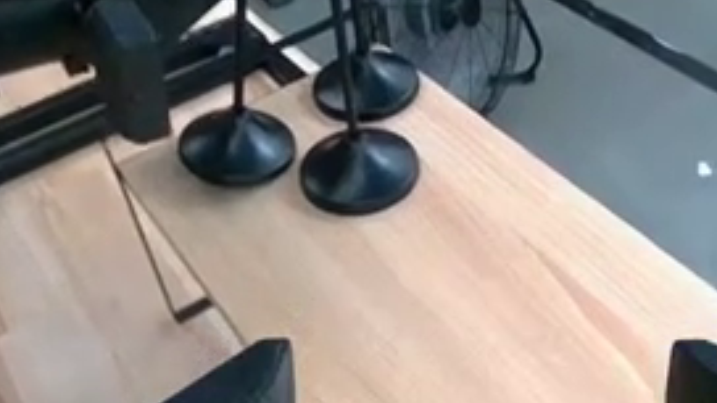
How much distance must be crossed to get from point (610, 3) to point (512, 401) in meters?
2.258

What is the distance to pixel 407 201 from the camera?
0.475m

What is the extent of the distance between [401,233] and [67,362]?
0.967 feet

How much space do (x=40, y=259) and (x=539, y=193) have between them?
16.75 inches

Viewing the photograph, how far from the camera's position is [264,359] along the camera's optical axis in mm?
100

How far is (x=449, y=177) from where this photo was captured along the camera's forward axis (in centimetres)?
48.4

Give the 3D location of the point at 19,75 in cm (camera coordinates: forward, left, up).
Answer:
(88.1, 33.6, 12.5)

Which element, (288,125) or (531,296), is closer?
(531,296)

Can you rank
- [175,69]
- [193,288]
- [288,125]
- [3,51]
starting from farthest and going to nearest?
1. [175,69]
2. [193,288]
3. [288,125]
4. [3,51]

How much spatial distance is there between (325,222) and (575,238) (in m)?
0.135

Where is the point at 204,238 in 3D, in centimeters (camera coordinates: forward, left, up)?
(47.6, 8.3, -2.1)

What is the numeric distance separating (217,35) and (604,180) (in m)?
1.259

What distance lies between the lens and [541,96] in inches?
84.71

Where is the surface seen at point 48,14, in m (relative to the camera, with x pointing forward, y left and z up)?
(0.380, 0.132, 0.080)

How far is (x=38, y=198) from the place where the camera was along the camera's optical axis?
75.7cm

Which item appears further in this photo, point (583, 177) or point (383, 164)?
point (583, 177)

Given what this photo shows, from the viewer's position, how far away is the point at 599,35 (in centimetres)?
231.4

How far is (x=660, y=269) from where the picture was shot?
0.414 meters

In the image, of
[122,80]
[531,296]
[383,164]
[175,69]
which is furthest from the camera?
[175,69]

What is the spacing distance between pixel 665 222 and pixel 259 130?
1.458 m

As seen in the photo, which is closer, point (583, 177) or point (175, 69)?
point (175, 69)

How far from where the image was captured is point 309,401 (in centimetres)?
38.7

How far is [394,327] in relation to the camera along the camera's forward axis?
1.348ft
